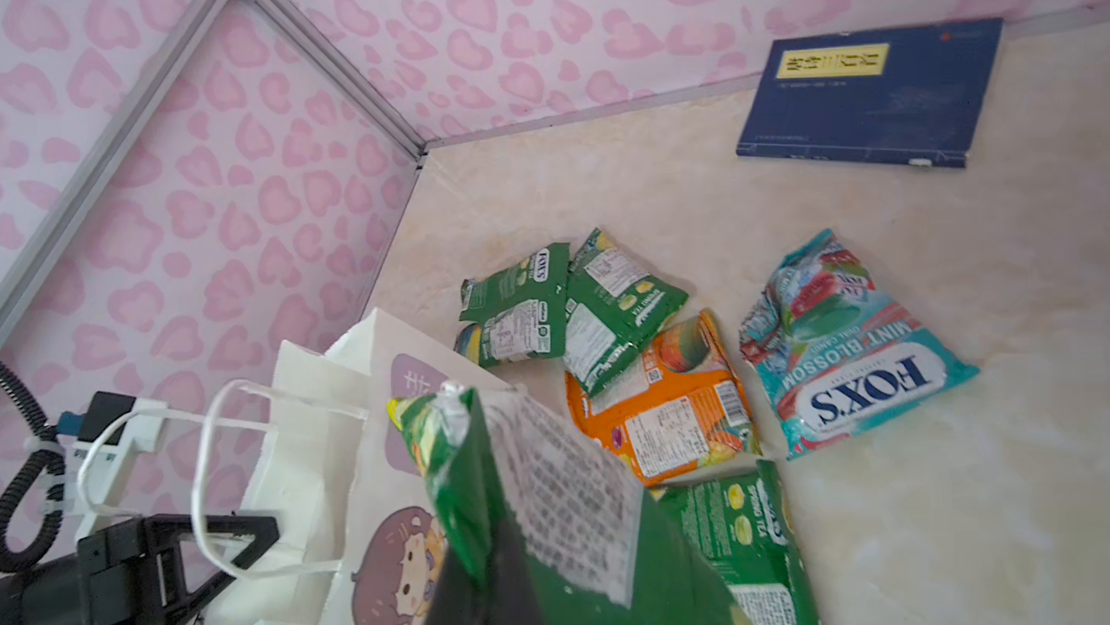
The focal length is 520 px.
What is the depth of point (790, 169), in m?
0.519
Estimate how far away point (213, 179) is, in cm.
74.9
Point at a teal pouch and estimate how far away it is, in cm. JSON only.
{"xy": [848, 351], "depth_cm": 38.4}
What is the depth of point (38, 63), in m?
0.602
